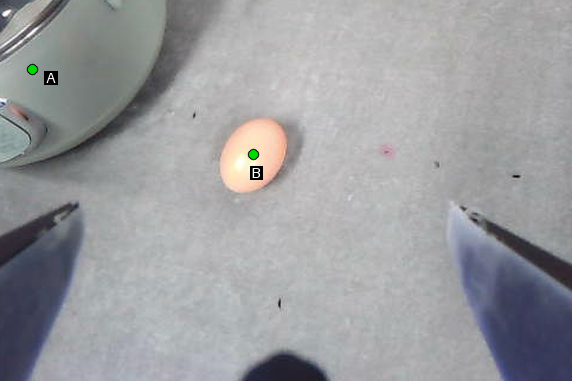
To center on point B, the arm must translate left.
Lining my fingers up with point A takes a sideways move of 16 centimetres to the left.
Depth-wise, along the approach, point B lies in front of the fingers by 24 centimetres.
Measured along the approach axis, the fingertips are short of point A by 23 centimetres.
